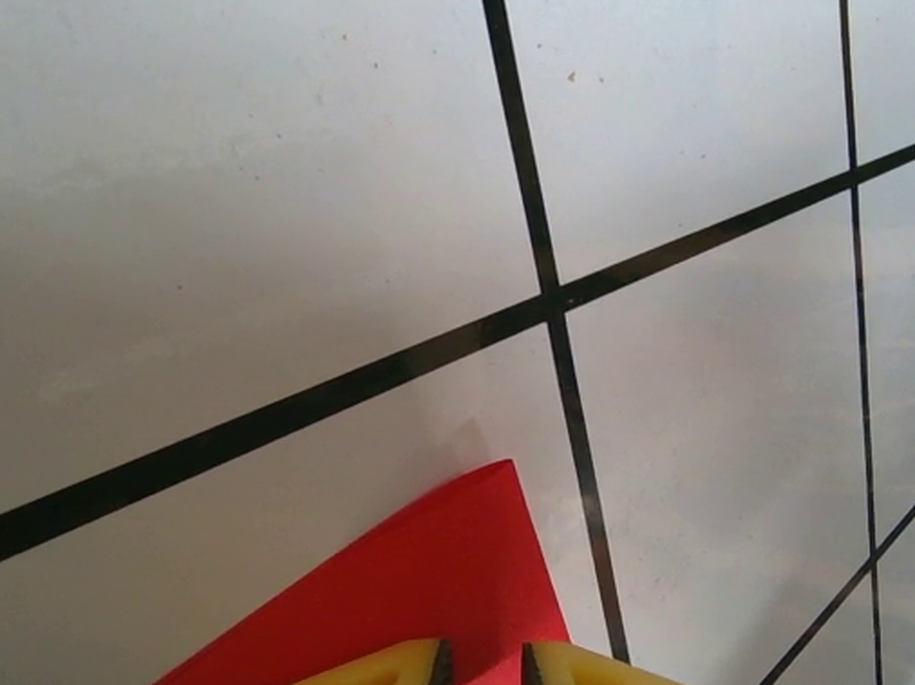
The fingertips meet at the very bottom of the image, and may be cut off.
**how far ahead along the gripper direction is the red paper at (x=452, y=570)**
0.6 centimetres

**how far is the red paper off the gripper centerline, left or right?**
left: 0.4 centimetres

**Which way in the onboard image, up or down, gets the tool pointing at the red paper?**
up

